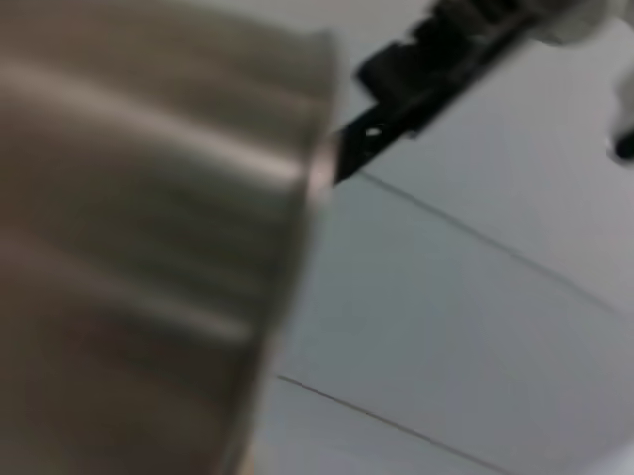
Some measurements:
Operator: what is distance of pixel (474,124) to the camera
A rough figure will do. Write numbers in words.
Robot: seventy-four centimetres
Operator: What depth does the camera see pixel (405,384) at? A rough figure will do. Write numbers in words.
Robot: sixty-seven centimetres
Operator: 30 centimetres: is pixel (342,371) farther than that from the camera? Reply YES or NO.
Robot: YES
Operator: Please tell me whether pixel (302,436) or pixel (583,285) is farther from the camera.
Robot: pixel (583,285)
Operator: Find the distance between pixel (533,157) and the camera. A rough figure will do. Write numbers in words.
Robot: seventy-four centimetres
